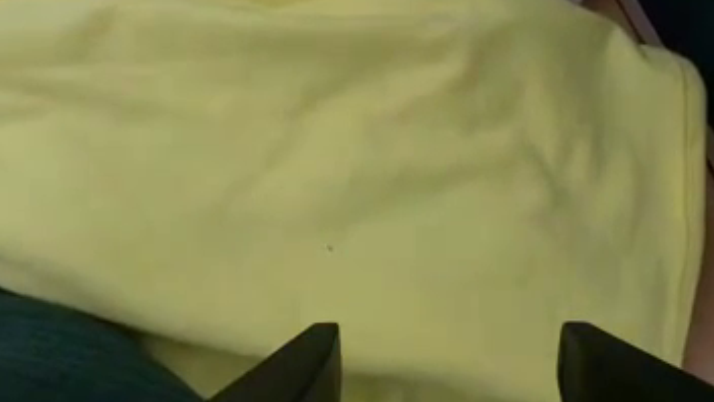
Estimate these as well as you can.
1. Distance of the spot at pixel (181, 400) relative to the spot at pixel (323, 171) (centimeters)? Round it.
~8 centimeters
2. For this image, determine the depth of the spot at pixel (355, 92). Use centimeters. Round it.
~22 centimeters
3. Which one is closer to the lens, the spot at pixel (181, 400) or the spot at pixel (134, 61), in this image?
The spot at pixel (181, 400)
4. Report the depth value at the spot at pixel (599, 315). Use centimeters. Round it.
~19 centimeters
5. Let me know the depth of the spot at pixel (323, 171). Use centimeters. Round it.
~21 centimeters
